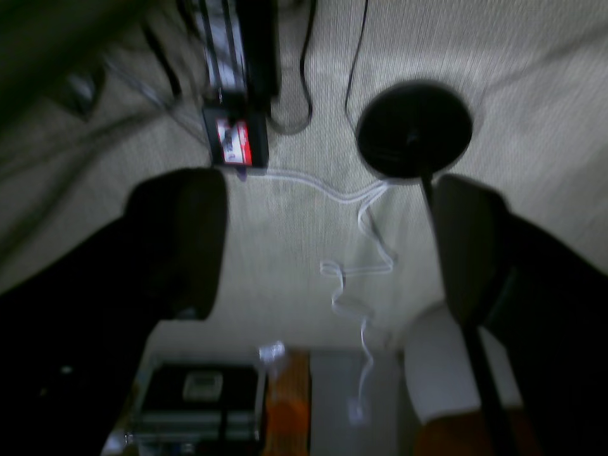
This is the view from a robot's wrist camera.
Operator: From the camera, how far is the red label near (234, 143) in cm?
Robot: 59.1
Operator: In terms of depth, which comes first from the camera: point (98, 121) or point (278, 378)?
Robot: point (98, 121)
Operator: From this vantage point, how far off is point (45, 118) in cm?
Robot: 66.4
